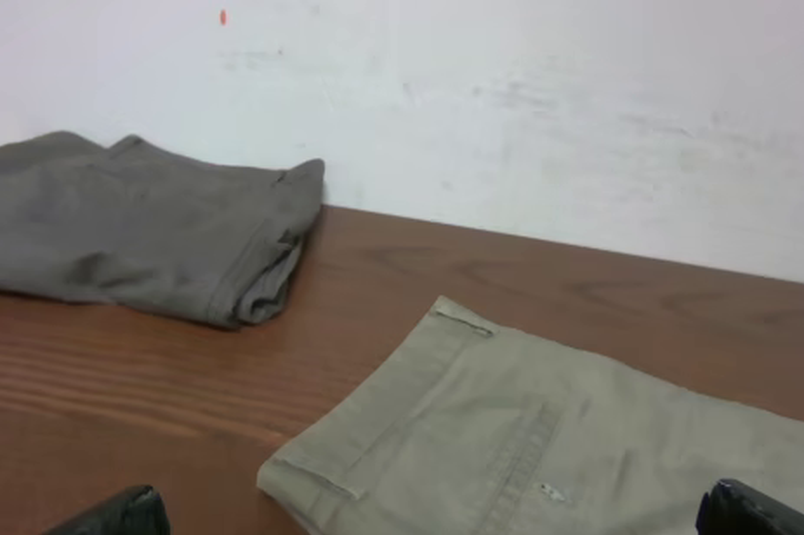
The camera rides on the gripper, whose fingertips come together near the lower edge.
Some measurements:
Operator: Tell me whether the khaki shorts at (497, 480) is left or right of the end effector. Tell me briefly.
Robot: Should be right.
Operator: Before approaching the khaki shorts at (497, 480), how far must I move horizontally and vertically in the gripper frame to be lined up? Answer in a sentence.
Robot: The gripper should go 36 millimetres to the right and 152 millimetres down.
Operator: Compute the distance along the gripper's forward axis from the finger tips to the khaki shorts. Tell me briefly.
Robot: 174 millimetres ahead.
